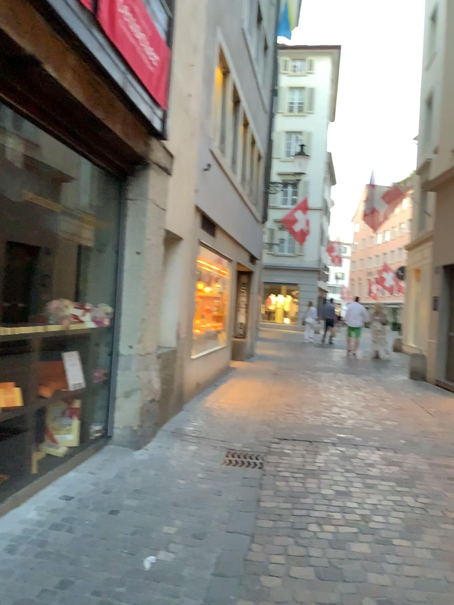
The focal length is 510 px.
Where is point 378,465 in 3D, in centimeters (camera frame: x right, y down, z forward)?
(136, 151, 451)

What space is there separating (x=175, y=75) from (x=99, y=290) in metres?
2.06

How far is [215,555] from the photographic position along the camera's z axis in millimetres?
2768

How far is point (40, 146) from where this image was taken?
3914 mm

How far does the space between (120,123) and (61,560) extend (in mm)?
2800

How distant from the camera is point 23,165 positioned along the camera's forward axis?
12.8 feet

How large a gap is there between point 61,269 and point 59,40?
2137mm

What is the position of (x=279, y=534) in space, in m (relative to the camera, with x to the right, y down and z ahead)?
(0.32, 1.44, 3.06)

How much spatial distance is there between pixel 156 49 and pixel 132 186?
1.16 m

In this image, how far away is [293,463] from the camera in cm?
451

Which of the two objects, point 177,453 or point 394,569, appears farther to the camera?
point 177,453

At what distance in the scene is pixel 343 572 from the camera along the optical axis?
2.65 m

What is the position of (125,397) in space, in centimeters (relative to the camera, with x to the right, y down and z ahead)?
(-92, 92, 460)

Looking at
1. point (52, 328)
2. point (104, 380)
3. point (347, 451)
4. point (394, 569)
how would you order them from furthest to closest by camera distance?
point (347, 451), point (104, 380), point (52, 328), point (394, 569)

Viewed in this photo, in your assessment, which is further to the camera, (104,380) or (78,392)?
(104,380)

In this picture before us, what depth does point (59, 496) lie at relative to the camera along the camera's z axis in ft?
10.9

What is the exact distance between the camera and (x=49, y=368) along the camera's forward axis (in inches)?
159

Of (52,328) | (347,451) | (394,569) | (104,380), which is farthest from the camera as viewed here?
(347,451)

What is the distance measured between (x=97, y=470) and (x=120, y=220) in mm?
2155

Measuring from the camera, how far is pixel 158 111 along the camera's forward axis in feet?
13.3

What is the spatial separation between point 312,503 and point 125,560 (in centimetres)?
147

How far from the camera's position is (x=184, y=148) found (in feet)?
16.3
